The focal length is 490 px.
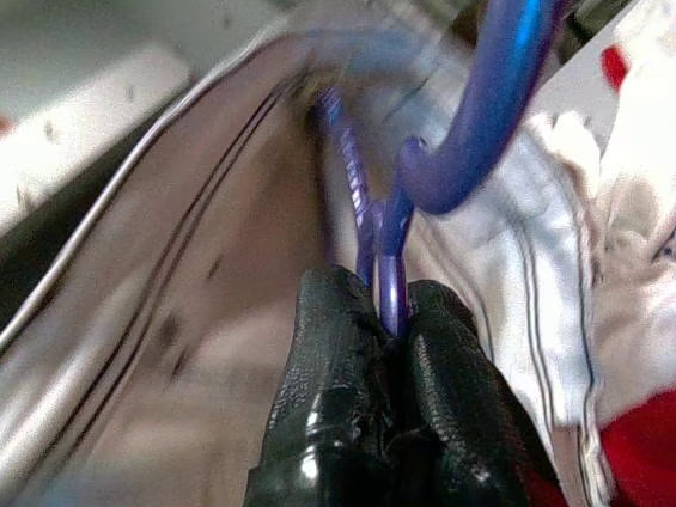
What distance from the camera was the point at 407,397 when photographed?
0.213 feet

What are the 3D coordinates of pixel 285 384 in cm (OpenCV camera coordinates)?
(-0.7, 1.7, 6.4)

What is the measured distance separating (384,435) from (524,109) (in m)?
0.043

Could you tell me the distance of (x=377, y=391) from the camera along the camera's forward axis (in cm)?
6.3

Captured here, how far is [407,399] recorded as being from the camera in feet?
0.213

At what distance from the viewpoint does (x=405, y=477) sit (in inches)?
2.30

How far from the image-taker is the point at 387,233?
8.7cm

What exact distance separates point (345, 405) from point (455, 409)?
14 millimetres

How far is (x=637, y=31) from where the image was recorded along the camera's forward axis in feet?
1.228

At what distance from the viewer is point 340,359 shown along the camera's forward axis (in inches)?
2.52

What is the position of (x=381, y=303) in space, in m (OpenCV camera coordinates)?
(0.007, 0.009, 0.084)

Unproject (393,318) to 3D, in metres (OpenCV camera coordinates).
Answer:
(0.009, 0.011, 0.079)

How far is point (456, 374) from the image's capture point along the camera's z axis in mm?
63

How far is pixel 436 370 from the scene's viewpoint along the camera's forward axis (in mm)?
64
